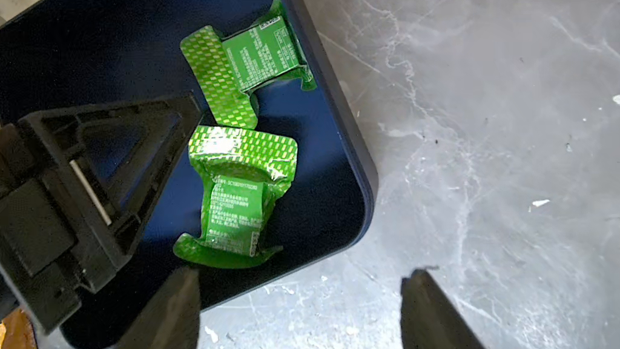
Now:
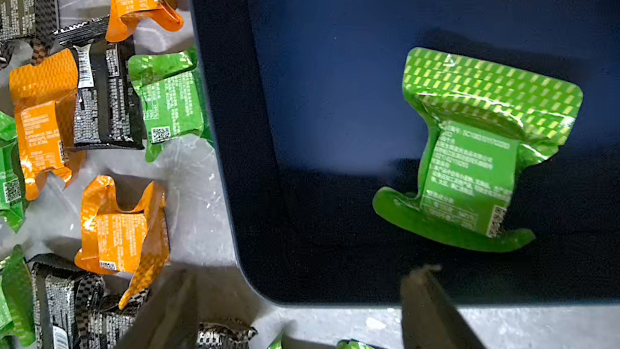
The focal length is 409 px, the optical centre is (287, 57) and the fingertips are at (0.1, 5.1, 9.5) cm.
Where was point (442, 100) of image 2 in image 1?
[214, 162]
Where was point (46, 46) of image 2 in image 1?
out of view
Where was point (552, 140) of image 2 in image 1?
[287, 179]
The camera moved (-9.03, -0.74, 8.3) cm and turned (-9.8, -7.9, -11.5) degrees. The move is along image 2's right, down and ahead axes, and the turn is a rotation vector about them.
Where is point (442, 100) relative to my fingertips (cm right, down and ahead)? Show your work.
In image 1: (214, 162)
Lens distortion: small
Corrected for the turn = (214, 162) rotated by (9.8, 7.9, 11.5) degrees = (260, 79)
Parallax in x = 260 - 442 = -182 px
Pixels from centre = 260 - 287 = -27 px
Depth = (focal length · move right - pixels from centre · move ahead) / parallax = (409 · (-9.03) - (-27) · 8.3) / (-182) = (-3693.27 - (-224.1)) / (-182) = -3469.17 / (-182) = 19.1 cm
Right of the camera = (x - centre x) · depth / focal length = (442 - 287) · 19.1 / 409 = 7.2 cm
Down from the camera = (y - centre y) · depth / focal length = (100 - 57) · 19.1 / 409 = 2.0 cm
Offset = (right, down, depth) - fingertips = (7.2, 2.0, 19.1) - (0.1, 5.1, 9.5) = (7.1, -3.1, 9.6) cm
Between the fingers? no
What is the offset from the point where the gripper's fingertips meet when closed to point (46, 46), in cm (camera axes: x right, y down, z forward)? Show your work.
In image 1: out of view, so can't triangulate
Depth by eye ≈ 28.5 cm
Right of the camera = (x - centre x) · depth / focal length = (46 - 287) · 28.5 / 409 = -16.8 cm
Down from the camera = (y - centre y) · depth / focal length = (46 - 57) · 28.5 / 409 = -0.8 cm
Offset = (right, down, depth) - fingertips = (-16.8, -0.8, 28.5) - (0.1, 5.1, 9.5) = (-16.9, -5.9, 19.0) cm
Between the fingers? no
